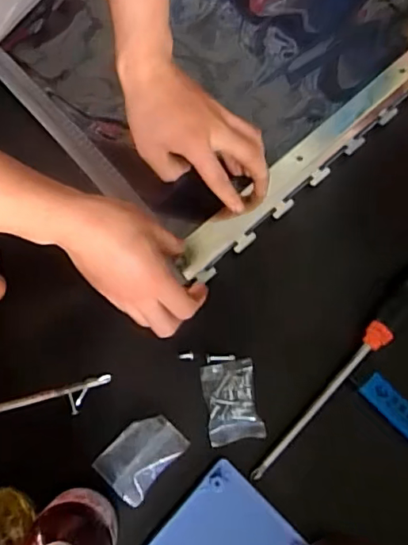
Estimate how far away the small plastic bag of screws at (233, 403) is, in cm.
42.2
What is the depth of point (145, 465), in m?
0.406
